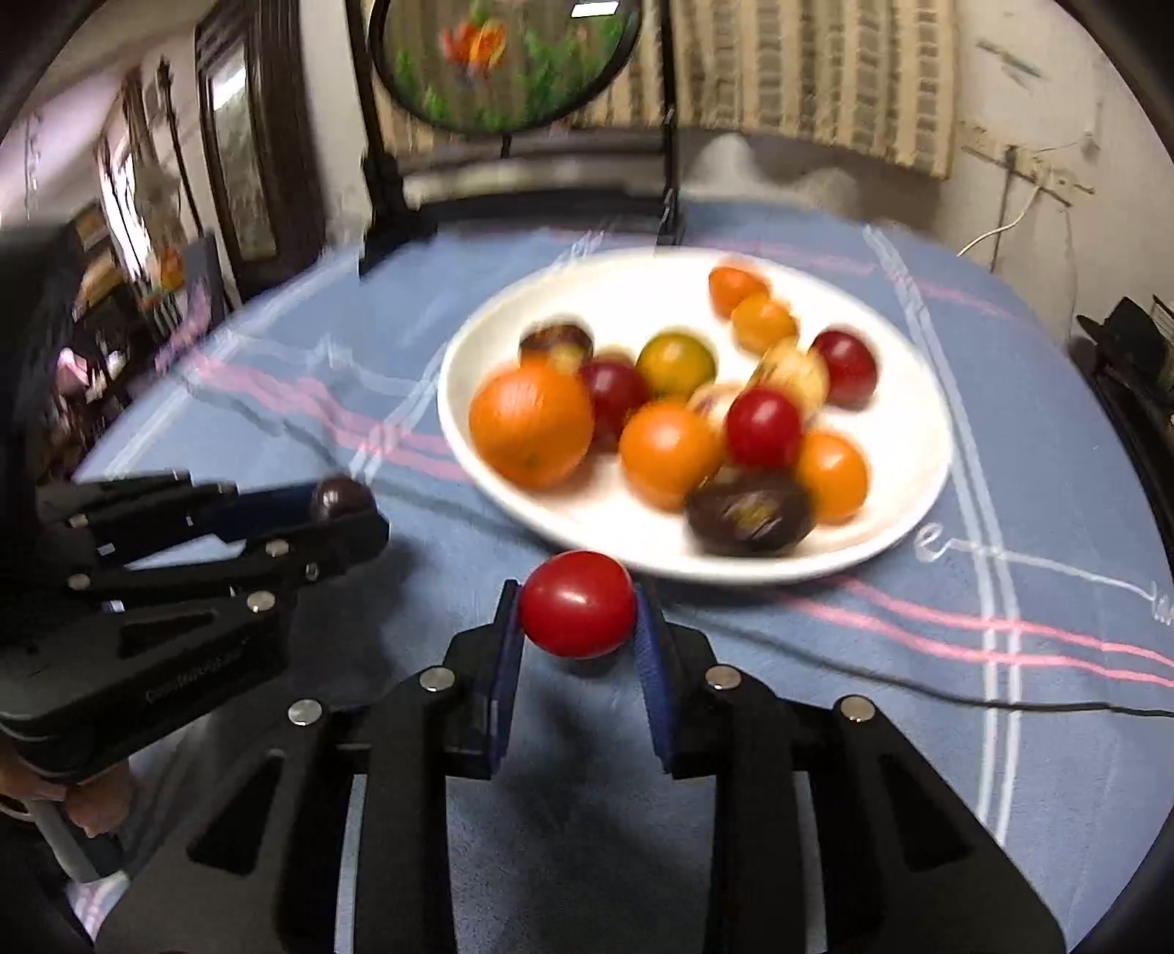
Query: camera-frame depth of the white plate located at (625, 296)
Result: 28.7 cm
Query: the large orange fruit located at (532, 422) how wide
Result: 4.3 cm
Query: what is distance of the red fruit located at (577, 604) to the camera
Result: 10.6 cm
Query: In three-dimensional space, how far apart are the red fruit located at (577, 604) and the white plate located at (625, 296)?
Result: 23.9 cm
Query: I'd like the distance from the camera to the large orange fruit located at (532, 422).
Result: 14.8 cm
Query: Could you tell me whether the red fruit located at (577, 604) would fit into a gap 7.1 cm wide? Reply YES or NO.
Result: YES
